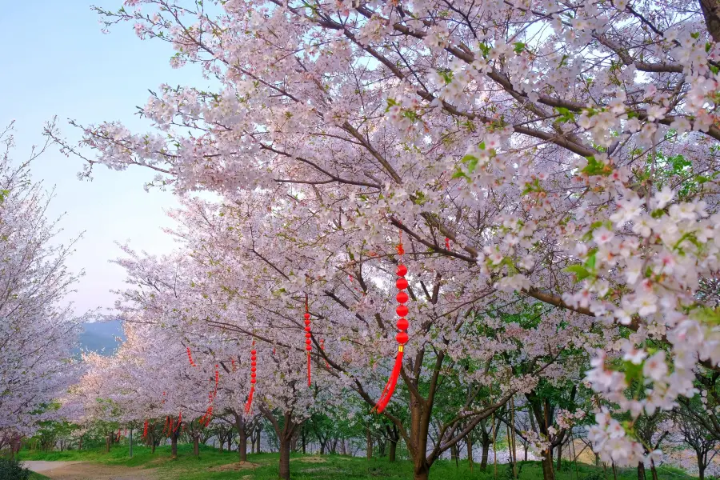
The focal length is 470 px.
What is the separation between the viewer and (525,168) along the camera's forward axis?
3.04 metres

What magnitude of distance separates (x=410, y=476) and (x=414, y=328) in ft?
34.1

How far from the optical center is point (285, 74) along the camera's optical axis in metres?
5.15

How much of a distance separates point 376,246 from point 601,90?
9.79ft

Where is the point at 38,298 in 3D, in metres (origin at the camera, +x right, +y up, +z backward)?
(-8.20, -1.50, -12.05)

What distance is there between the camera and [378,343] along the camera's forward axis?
6.75 metres

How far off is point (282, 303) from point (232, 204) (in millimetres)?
2808

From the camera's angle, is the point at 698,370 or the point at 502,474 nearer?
the point at 698,370

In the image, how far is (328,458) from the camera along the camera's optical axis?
24953 millimetres

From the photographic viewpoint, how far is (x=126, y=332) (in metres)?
30.2

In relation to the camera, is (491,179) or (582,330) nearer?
(491,179)

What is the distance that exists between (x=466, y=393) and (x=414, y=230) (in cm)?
864

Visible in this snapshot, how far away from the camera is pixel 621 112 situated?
2.51 metres

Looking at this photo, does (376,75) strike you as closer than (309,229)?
Yes

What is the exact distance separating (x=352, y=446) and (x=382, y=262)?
39468 millimetres

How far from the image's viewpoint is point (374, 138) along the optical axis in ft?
23.1

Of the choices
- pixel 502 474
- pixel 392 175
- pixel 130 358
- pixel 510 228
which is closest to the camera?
pixel 510 228

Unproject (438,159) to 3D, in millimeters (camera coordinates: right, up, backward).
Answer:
(918, 937, -5504)

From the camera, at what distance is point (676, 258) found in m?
1.71

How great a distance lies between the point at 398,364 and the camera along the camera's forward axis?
14.7 ft

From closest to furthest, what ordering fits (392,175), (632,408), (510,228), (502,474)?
(632,408) → (510,228) → (392,175) → (502,474)

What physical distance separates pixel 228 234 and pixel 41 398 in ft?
32.1

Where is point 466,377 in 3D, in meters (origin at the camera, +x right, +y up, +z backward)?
(2.10, -2.72, -9.38)
